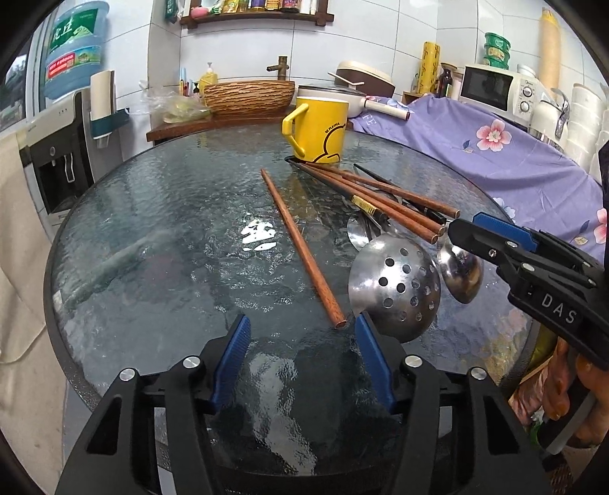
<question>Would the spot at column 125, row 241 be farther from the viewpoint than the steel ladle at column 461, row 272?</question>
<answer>Yes</answer>
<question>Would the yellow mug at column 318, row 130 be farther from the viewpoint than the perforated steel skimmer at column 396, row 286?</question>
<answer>Yes</answer>
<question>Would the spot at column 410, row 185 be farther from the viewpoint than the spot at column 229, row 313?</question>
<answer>Yes</answer>
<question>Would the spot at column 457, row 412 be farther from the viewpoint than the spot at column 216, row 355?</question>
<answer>No</answer>
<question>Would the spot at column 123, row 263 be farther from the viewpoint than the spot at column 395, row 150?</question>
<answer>No</answer>
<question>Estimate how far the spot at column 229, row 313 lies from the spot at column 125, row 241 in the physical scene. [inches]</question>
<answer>5.7 inches</answer>
